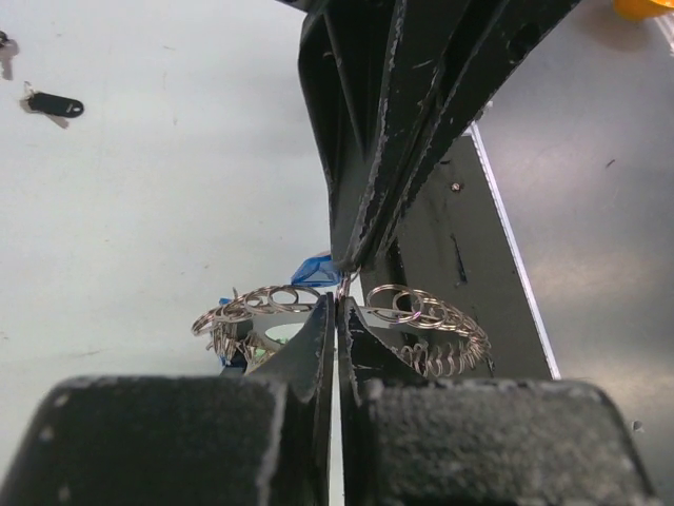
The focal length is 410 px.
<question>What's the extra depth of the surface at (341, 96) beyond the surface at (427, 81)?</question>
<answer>It's 1.4 inches deeper.</answer>
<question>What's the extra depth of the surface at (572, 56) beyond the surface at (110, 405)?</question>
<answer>It's 21.2 inches deeper.</answer>
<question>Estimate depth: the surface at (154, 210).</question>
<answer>Close to 14.9 inches.</answer>
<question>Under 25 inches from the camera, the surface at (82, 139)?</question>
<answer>yes</answer>
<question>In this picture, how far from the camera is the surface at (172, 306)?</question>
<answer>About 13.7 inches from the camera.</answer>
